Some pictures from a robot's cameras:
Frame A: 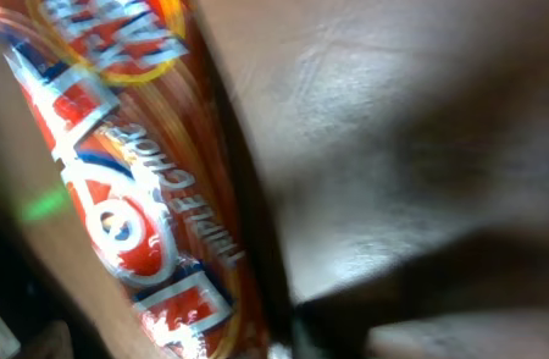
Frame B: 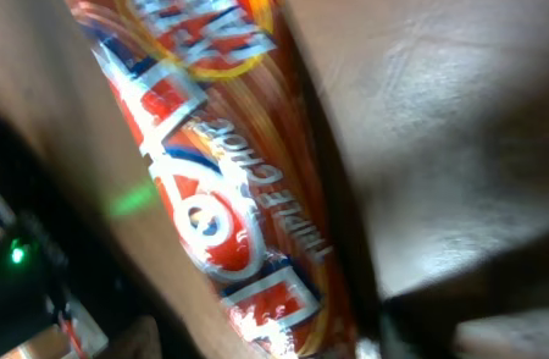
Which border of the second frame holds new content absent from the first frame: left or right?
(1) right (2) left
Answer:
2
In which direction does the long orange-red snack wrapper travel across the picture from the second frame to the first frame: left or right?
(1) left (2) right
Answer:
1
